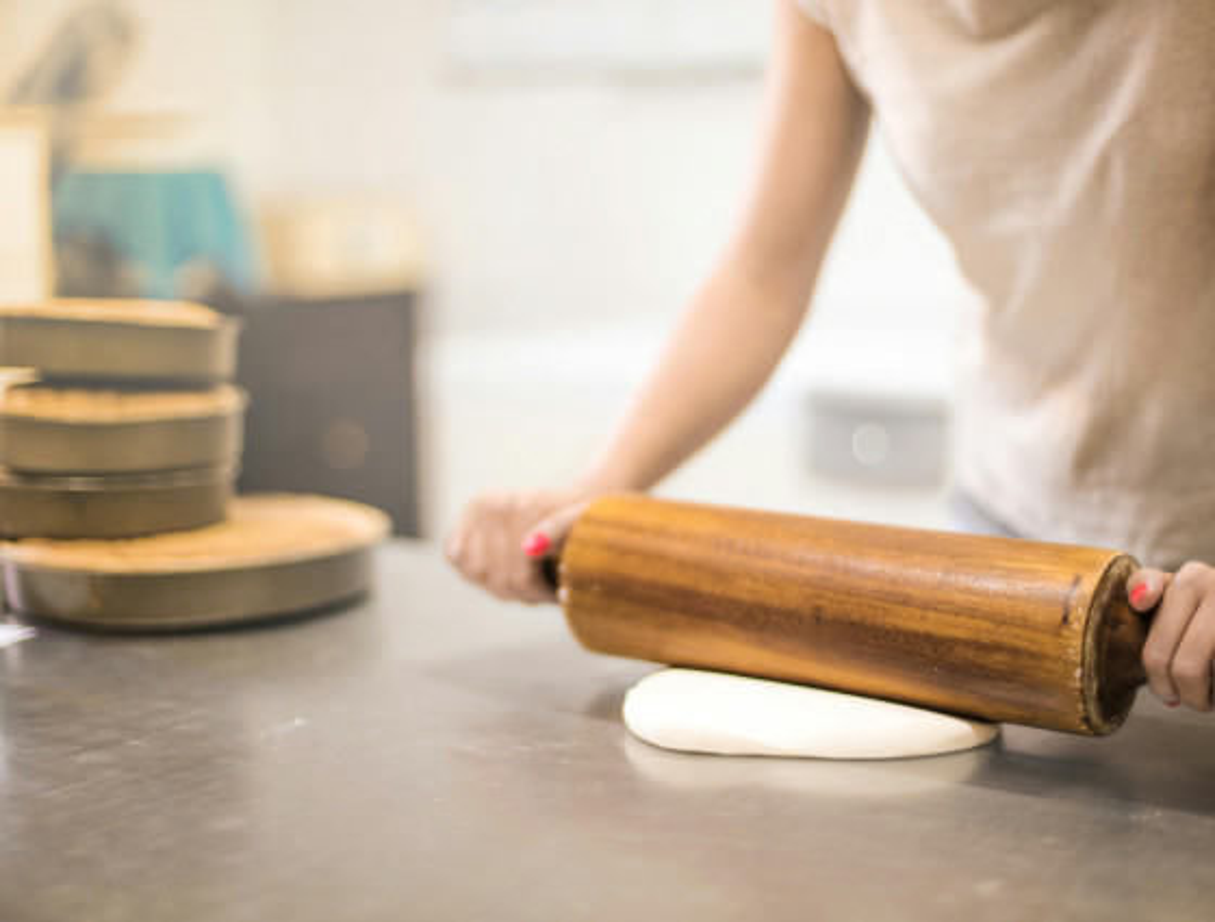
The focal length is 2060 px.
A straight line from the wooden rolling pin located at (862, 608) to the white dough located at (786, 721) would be 0.08 metres long.
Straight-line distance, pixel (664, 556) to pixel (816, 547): 0.10 metres.
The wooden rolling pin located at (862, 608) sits 1.19 metres from the camera.
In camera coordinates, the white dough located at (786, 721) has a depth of 1.19 metres.
